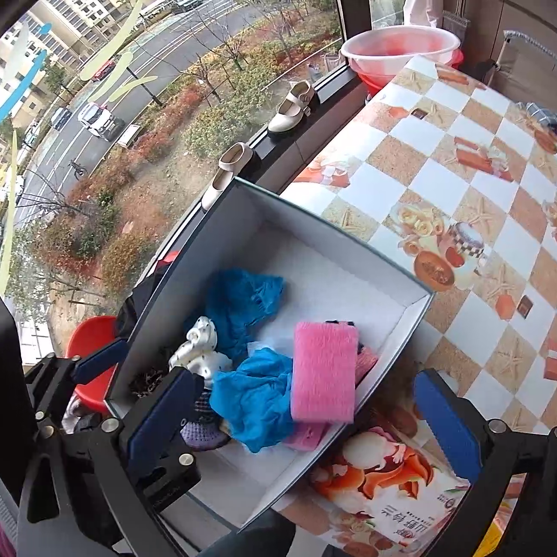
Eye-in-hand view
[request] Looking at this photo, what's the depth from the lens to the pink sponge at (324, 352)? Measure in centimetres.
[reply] 18.6cm
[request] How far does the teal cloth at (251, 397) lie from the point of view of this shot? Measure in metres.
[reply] 0.196m
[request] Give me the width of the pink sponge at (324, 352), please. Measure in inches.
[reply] 1.8in
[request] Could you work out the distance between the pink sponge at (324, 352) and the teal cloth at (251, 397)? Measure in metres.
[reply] 0.071m
